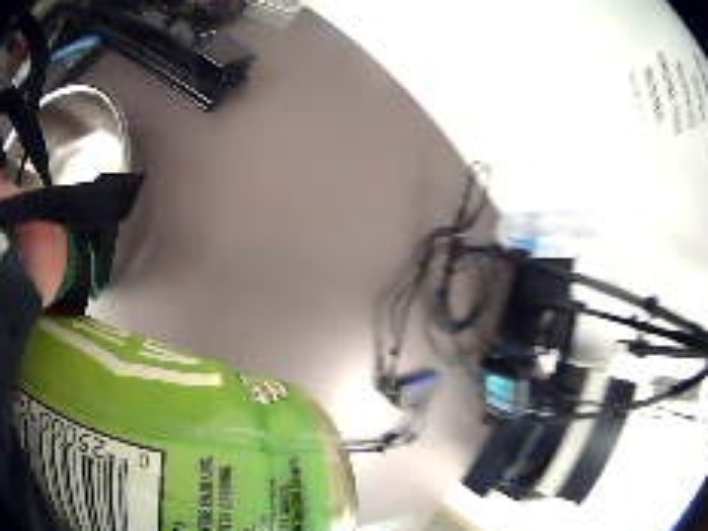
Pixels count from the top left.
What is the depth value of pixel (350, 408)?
around 11.1 inches
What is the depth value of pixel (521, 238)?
around 16.0 inches
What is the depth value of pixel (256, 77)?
around 7.4 inches
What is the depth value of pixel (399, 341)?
around 12.6 inches
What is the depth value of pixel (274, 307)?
around 8.9 inches
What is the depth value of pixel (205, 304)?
around 7.4 inches
